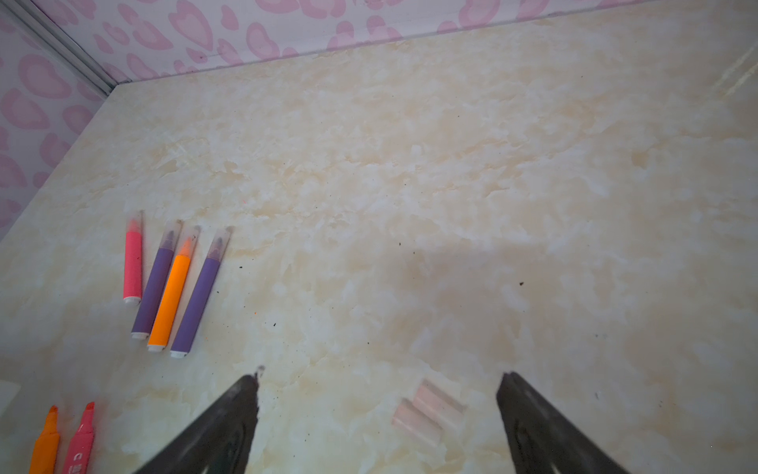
Operator: Laying a cloth over one half of the frame, left or right, which half leaves the purple pen at column 196, row 307 uncovered?
A) left B) right
Robot: B)
Operator: After flipping this image so left swaps with right, is the pink pen at column 77, row 456 on the left or right?
A) left B) right
Robot: B)
Operator: If sunlight bounced off a mirror at the pen cap at column 219, row 242 and landed on the pink pen at column 77, row 456, which way in the frame would the reflected light travel, left or right?
A) left B) right
Robot: A)
